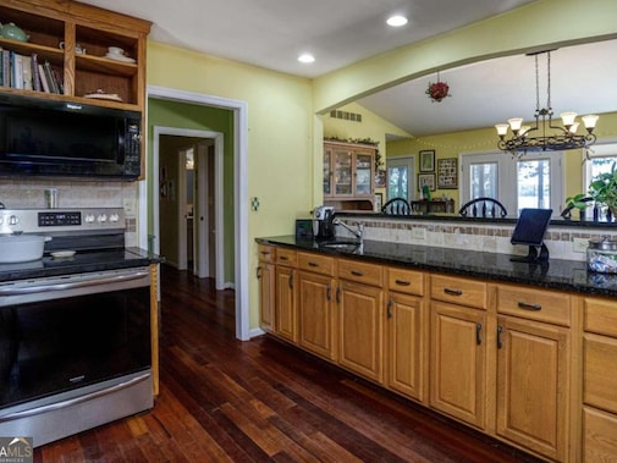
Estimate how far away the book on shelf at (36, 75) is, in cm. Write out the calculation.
Opposite edges: (33, 54), (37, 91)
Actual span ≈ 21.8 cm
Apparent span = √((37 − 33)² + (91 − 54)²) = 37 px
Focal length ≈ 400 px
Distance = focal length × actual span ÷ apparent span = 400 × 21.8 ÷ 37 = 235.7 cm
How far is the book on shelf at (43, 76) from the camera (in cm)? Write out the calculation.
Opposite edges: (39, 63), (47, 93)
Actual span ≈ 17.8 cm
Apparent span = √((47 − 39)² + (93 − 63)²) = 31 px
Distance = focal length × actual span ÷ apparent span = 400 × 17.8 ÷ 31 = 229.7 cm
